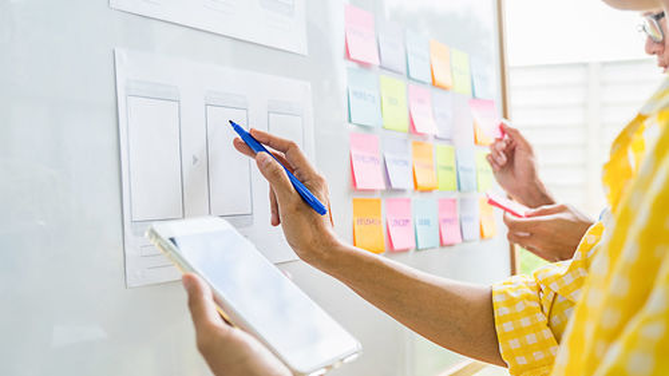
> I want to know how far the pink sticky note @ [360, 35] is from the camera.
~104.0 cm
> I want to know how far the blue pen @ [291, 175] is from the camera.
~85.2 cm
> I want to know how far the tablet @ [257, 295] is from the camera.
~75.1 cm
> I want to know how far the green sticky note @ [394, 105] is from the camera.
~109.8 cm
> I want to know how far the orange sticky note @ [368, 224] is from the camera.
~104.6 cm
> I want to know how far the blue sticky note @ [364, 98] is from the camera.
~104.5 cm
